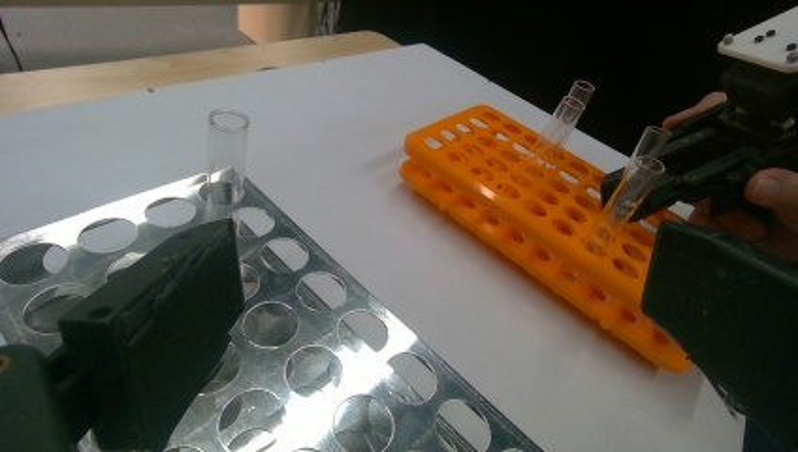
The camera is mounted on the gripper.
Q: Identify the test tube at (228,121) and give its position relative to the camera as x, y, z in millimetres, using the axes x right, y down, z forward.
A: (-67, -41, 163)
